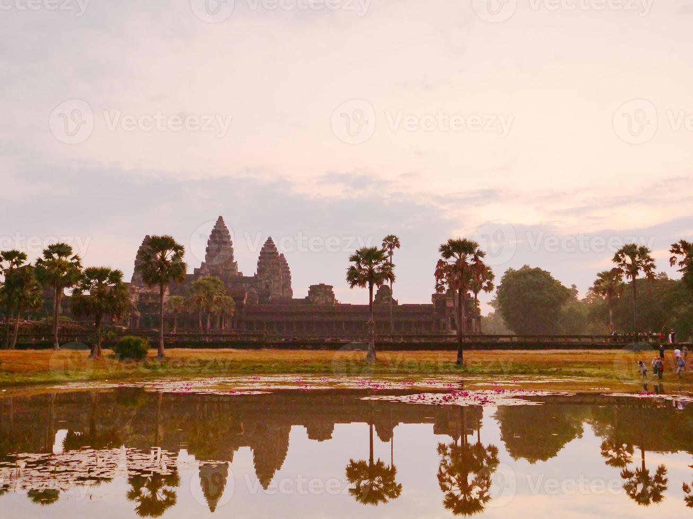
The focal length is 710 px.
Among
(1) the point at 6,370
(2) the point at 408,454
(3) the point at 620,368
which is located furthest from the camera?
(3) the point at 620,368

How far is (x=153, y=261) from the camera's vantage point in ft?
173

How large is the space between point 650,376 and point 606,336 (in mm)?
22198

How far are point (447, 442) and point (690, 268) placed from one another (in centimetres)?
3978

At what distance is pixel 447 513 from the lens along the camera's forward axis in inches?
464

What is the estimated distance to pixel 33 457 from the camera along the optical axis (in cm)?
1553

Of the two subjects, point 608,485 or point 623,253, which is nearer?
point 608,485

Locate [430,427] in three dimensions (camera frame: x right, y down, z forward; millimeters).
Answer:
(2445, 4867, 20703)

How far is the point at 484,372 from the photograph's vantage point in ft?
144

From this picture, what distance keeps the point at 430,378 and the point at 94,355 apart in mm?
23004

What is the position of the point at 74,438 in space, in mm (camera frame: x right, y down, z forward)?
(-6906, 4543, 18125)

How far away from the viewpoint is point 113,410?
24.0 metres

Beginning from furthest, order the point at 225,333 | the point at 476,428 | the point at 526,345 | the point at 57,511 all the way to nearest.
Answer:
the point at 225,333
the point at 526,345
the point at 476,428
the point at 57,511

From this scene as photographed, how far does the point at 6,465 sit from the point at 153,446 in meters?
3.37

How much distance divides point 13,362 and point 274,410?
810 inches

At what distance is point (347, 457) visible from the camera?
54.1 feet

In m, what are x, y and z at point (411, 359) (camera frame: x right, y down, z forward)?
(4.63, 7.10, 50.72)

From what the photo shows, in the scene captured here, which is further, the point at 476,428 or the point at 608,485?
the point at 476,428

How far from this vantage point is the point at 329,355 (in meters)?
52.8

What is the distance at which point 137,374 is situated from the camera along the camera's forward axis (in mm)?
41281

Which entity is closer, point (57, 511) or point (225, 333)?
point (57, 511)

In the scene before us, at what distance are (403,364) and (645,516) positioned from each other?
3660 cm

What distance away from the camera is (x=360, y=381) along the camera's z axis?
125 feet
